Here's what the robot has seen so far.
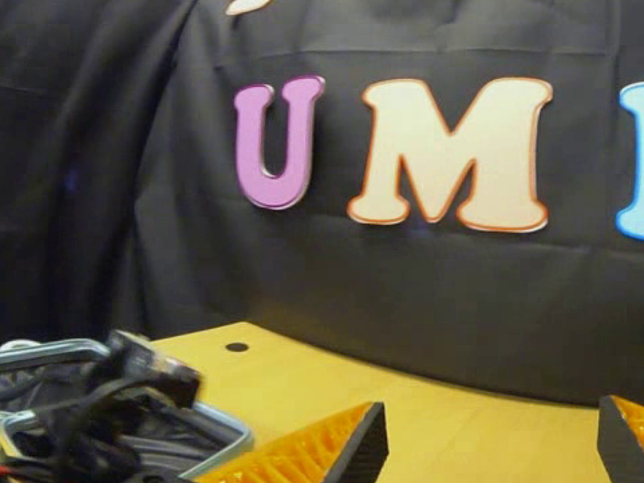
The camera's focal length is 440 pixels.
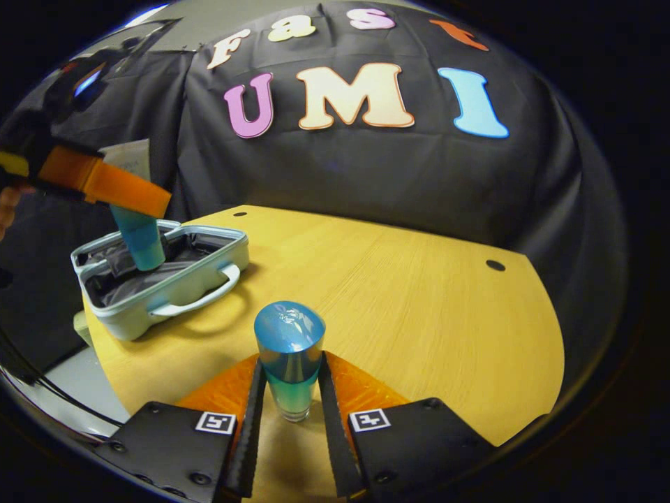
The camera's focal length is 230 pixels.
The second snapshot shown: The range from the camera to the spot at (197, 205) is 105.3 centimeters.
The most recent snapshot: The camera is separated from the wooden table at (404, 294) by 41.6 centimeters.
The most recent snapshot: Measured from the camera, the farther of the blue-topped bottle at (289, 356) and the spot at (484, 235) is the spot at (484, 235).
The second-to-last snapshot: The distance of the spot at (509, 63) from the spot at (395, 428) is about 79.6 centimeters.
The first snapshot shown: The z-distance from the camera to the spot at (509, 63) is 71.3 centimeters.
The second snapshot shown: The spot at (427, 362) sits 26.7 centimeters from the camera.
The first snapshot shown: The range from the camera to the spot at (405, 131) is 82.1 centimeters.
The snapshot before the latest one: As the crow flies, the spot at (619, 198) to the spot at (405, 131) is 44.0 centimeters.
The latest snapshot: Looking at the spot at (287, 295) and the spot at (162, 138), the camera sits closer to the spot at (287, 295).
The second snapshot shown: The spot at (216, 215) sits 84.6 centimeters from the camera.
